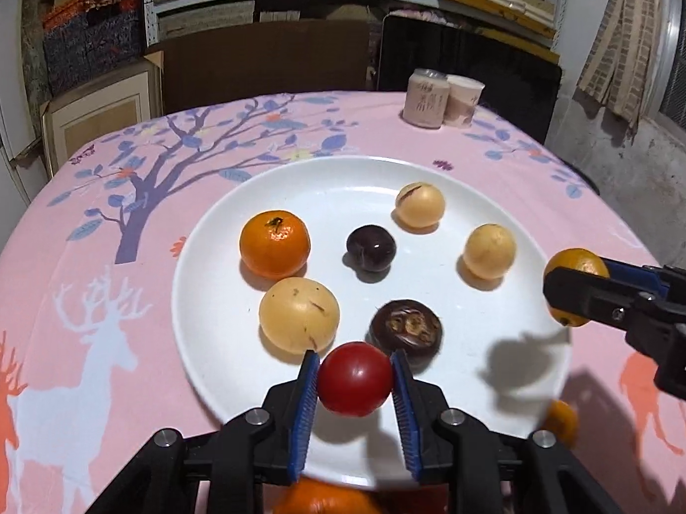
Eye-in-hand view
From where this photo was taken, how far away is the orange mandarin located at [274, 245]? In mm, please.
174 millimeters
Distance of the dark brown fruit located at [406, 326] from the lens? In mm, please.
159 millimeters
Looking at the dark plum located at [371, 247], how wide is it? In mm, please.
33 millimeters
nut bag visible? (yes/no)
no
